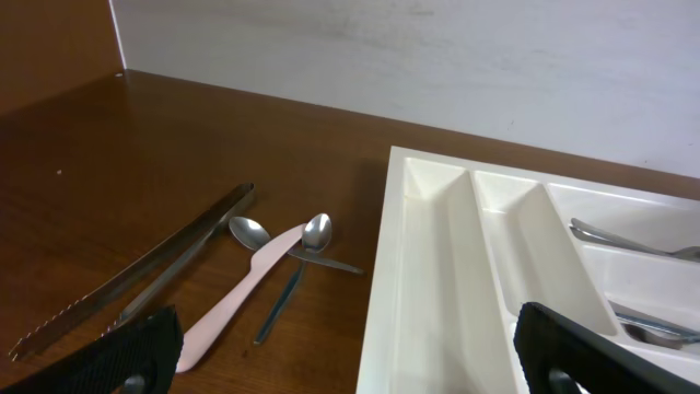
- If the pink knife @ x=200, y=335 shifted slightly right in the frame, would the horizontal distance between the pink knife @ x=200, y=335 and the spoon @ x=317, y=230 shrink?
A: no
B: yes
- B: yes
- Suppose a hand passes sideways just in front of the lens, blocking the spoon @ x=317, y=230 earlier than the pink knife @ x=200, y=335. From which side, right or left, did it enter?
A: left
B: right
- B: right
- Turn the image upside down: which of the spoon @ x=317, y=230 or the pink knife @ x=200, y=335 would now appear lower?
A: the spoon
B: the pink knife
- A: the spoon
